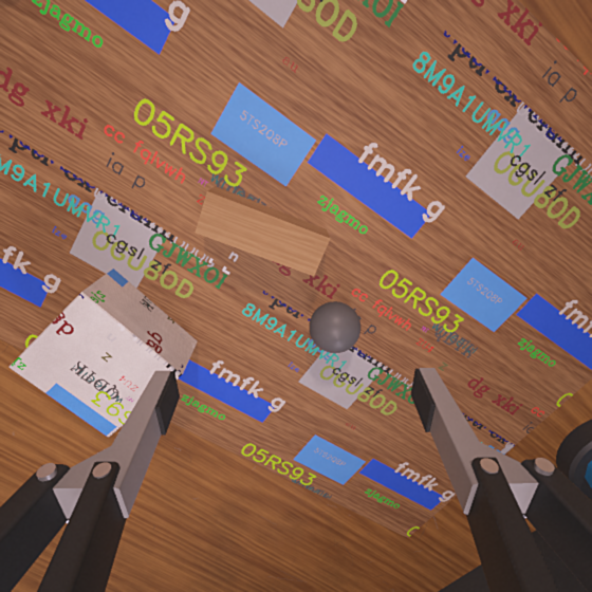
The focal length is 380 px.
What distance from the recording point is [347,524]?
40.9cm

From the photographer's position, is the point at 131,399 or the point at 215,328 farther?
the point at 215,328

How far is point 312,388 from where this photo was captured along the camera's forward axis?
33.8 cm

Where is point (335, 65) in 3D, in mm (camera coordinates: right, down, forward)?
(25, -148, 242)

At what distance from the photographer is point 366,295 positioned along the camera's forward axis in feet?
0.998

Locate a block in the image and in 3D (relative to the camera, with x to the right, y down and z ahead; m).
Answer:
(262, 230), at (-0.022, -0.044, 0.255)

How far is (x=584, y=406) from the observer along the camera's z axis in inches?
13.88

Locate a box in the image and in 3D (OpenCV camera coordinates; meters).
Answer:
[105,352], at (-0.133, 0.039, 0.264)

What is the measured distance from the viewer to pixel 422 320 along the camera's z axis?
31.4 centimetres

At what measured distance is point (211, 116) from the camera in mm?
253

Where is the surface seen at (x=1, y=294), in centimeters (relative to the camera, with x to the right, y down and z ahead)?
(-23.2, -0.1, 29.9)

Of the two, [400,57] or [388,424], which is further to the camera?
[388,424]

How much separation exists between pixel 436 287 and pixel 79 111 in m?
0.284

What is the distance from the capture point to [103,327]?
0.840 feet

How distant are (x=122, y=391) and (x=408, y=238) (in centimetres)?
24.1

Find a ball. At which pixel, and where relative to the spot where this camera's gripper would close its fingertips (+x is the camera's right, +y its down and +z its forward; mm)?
(334, 327), offset (28, -11, 125)

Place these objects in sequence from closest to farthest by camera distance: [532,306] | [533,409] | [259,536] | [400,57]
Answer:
1. [400,57]
2. [532,306]
3. [533,409]
4. [259,536]

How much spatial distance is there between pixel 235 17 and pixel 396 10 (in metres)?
0.099

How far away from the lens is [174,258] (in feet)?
0.951

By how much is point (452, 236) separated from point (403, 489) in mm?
264
